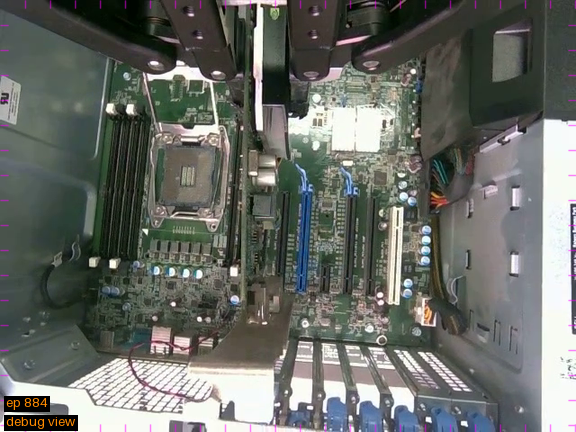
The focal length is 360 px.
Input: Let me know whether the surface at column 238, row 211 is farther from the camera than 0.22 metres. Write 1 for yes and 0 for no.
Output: 1
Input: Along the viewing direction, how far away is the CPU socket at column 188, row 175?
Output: 0.341 metres
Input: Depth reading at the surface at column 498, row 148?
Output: 0.227 metres
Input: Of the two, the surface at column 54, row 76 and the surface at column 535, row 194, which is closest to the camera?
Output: the surface at column 535, row 194
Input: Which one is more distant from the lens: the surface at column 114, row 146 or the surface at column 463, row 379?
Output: the surface at column 114, row 146
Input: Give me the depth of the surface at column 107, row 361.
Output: 0.286 metres
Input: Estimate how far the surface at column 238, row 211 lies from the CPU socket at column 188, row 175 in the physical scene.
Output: 0.060 metres
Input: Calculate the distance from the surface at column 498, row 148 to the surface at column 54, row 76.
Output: 0.337 metres
